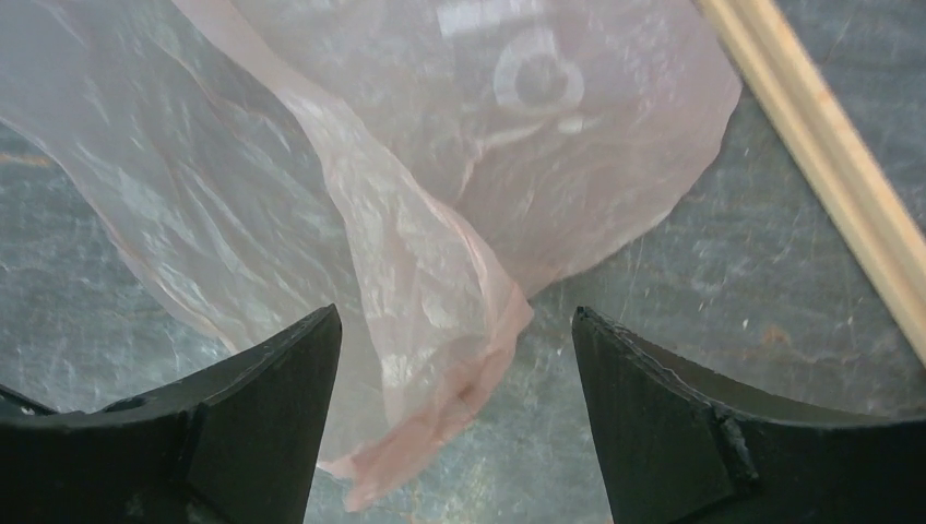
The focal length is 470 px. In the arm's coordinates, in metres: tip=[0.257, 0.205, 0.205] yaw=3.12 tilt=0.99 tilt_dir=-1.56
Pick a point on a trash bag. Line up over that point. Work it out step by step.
Trash bag: at (509, 122)
Where the gripper would land: (471, 314)
Gap right in the image ≈ 0.029 m
Gap up in the image ≈ 0.138 m
Image right, in the arm's axes = (cos(yaw), sin(yaw)) = (cos(3.12), sin(3.12)) = (-1.000, 0.022)
Image up, in the arm's axes = (-sin(yaw), cos(yaw)) = (-0.022, -1.000)
Move = gap right × image right + gap up × image up = 0.029 × (-1.000, 0.022) + 0.138 × (-0.022, -1.000) = (-0.032, -0.137) m
Goal = tip + move = (0.257, 0.205) + (-0.032, -0.137) = (0.225, 0.068) m
Length of the move = √((-0.032)² + (-0.137)²) = 0.141 m
Lined up already (within 0.02 m)? 0.141 ≥ 0.02, so no
